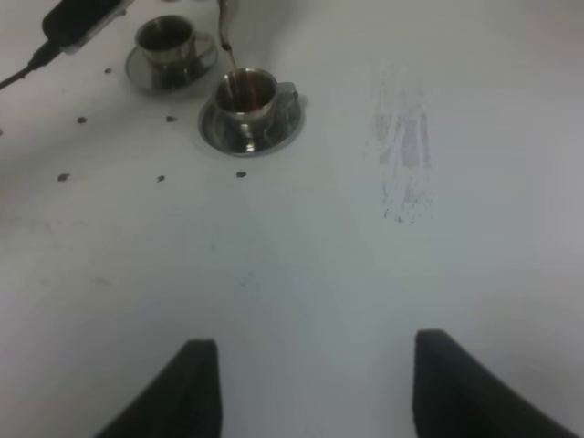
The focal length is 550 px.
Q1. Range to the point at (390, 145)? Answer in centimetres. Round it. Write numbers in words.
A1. forty-seven centimetres

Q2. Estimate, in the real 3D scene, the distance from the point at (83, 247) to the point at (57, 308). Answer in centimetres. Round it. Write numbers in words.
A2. five centimetres

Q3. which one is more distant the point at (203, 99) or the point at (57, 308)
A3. the point at (203, 99)

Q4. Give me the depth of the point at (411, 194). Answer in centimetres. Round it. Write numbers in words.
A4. forty-three centimetres

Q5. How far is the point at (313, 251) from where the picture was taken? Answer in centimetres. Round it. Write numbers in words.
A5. forty-one centimetres

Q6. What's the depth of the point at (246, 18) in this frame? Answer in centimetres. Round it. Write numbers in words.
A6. sixty centimetres

